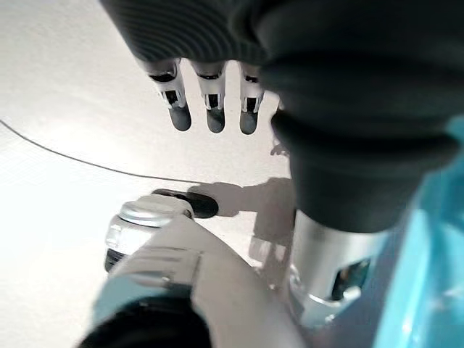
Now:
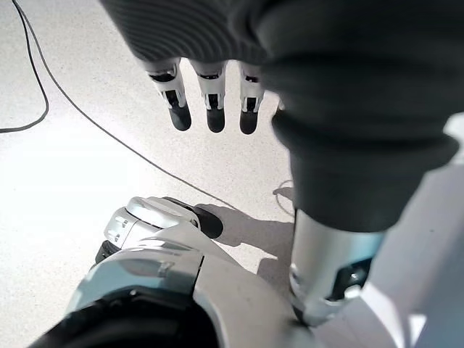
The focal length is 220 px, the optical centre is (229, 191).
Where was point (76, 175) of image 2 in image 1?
[69, 195]
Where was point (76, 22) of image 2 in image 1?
[11, 37]
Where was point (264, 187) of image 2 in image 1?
[251, 156]
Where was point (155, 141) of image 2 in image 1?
[133, 141]
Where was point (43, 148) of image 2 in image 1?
[27, 177]
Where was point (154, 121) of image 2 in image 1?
[125, 120]
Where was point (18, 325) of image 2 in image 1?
[66, 339]
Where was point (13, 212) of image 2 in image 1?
[23, 245]
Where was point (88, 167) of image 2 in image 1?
[78, 184]
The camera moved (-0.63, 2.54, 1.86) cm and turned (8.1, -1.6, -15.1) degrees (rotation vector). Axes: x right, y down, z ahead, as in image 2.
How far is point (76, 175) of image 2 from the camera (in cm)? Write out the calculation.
Match in image 1: (69, 195)
Lens distortion: small
Without the rotation = (69, 195) rotated by (-8.1, 1.6, 15.1) degrees = (79, 185)
Shift in y = 185 - 175 = 10 px
Pixels from centre = 185 - 191 = -6 px
Depth = (focal length · move down - pixels from centre · move ahead) / shift = (220 · 2.54 - (-6) · 1.86) / 10 = (558.8 - (-11.16)) / 10 = 569.96 / 10 = 57.0 cm
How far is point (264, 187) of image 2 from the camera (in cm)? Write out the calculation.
Match in image 1: (251, 156)
Lens distortion: small
Without the rotation = (251, 156) rotated by (-8.1, 1.6, 15.1) degrees = (261, 195)
Shift in y = 195 - 187 = 8 px, too small to triangulate
Estimated depth ≈ 67.0 cm
